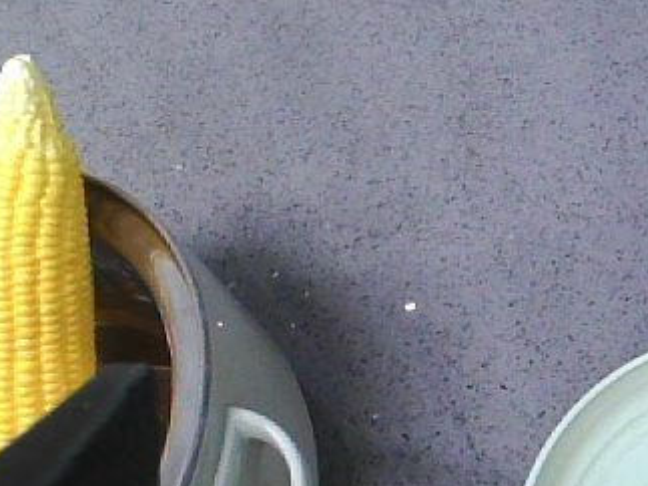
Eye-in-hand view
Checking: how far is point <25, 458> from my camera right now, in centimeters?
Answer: 9.6cm, roughly.
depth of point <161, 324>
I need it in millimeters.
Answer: Somewhere near 392mm.
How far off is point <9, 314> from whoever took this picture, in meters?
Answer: 0.367m, roughly.
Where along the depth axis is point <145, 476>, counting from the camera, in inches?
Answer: Close to 4.6in.
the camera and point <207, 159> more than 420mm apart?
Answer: Yes.
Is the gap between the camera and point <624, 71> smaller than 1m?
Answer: Yes.
